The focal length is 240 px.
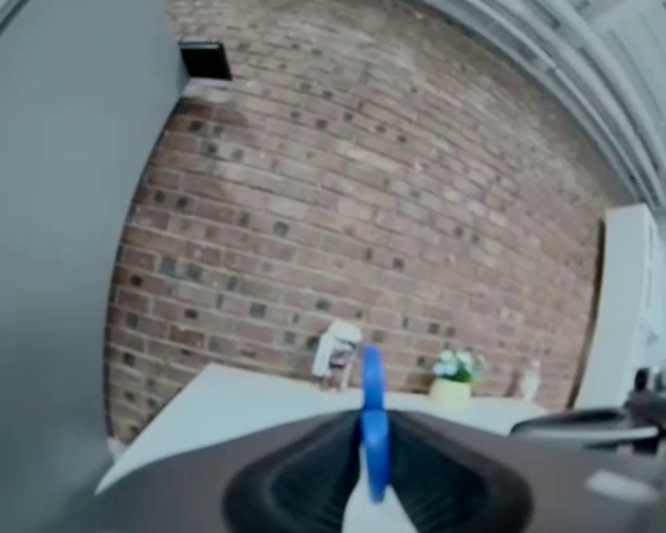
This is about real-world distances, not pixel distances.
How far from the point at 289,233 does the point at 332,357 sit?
1.142 feet

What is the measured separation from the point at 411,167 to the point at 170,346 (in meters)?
0.899

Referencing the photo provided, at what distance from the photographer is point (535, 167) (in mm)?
852

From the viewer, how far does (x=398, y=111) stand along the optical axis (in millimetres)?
740

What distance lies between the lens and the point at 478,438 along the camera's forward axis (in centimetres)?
5.6

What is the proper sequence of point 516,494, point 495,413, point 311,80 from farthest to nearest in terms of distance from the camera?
point 311,80 → point 495,413 → point 516,494

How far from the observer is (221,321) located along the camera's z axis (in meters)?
0.618

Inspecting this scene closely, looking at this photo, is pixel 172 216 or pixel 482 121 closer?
pixel 172 216

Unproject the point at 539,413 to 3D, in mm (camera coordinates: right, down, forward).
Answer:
(754, 535, 584)

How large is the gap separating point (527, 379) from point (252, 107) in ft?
4.507

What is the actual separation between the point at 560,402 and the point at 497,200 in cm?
117.5

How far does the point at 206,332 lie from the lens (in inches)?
23.98

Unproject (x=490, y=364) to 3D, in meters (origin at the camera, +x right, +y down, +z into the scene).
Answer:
(0.605, 0.372, 0.751)

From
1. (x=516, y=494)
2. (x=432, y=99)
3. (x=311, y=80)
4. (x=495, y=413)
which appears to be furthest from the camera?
(x=432, y=99)

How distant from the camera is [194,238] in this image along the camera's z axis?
0.619 metres

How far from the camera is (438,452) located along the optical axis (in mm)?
56

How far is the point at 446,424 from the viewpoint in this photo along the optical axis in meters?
0.076

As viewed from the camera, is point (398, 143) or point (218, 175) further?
point (398, 143)

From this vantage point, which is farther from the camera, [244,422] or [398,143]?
[398,143]

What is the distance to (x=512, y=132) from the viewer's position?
839 mm

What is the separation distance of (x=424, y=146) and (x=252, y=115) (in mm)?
555

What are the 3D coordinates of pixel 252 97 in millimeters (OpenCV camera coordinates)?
(-256, -519, 662)

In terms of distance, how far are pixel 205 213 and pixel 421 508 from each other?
722 mm
